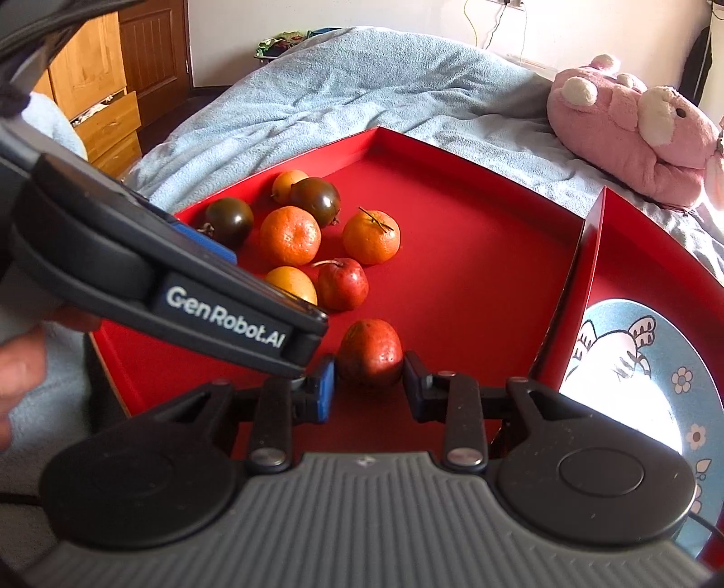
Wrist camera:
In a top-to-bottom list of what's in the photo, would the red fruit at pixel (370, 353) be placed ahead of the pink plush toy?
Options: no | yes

no

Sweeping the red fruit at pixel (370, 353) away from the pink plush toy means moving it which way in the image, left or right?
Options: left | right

left

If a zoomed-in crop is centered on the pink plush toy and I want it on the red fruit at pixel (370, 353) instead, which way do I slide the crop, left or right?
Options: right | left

left

